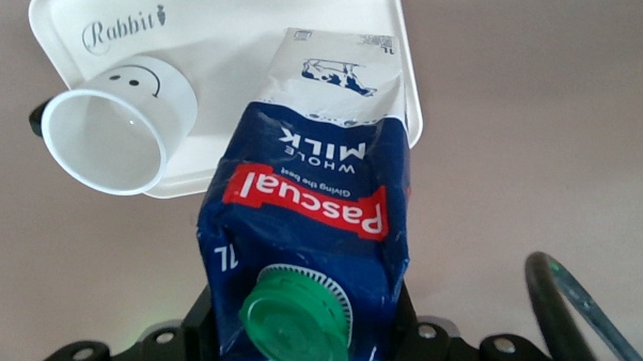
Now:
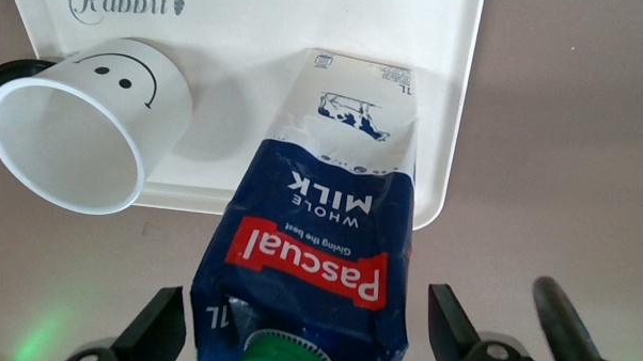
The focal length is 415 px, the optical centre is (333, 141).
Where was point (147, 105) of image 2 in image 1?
[155, 95]
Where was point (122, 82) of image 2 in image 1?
[131, 82]
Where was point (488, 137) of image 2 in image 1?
[440, 50]
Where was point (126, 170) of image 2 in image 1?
[154, 153]
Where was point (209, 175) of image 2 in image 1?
hidden
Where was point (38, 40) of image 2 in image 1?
[68, 78]
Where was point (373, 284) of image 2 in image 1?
moved
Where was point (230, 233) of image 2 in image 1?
moved
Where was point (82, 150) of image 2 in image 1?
[119, 150]
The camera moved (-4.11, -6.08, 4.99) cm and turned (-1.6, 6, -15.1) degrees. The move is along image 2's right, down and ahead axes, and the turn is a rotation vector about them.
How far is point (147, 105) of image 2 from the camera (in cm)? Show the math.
In image 1: (155, 95)
Lens distortion: small
Without the rotation = (155, 95) rotated by (1.6, -6, 15.1) degrees = (122, 27)
Shift in y = 27 - 105 = -78 px
Pixels from centre = 27 - 141 = -114 px
Depth = (focal length * move down - pixels from centre * move ahead) / shift = (415 * (-6.08) - (-114) * 4.99) / (-78) = (-2523.2 - (-568.86)) / (-78) = -1954.34 / (-78) = 25.1 cm
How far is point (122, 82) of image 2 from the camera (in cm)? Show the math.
In image 1: (131, 82)
Lens distortion: small
Without the rotation = (131, 82) rotated by (1.6, -6, 15.1) degrees = (99, 7)
Shift in y = 7 - 82 = -75 px
Pixels from centre = 7 - 141 = -134 px
Depth = (focal length * move down - pixels from centre * move ahead) / shift = (415 * (-6.08) - (-134) * 4.99) / (-75) = (-2523.2 - (-668.66)) / (-75) = -1854.54 / (-75) = 24.7 cm
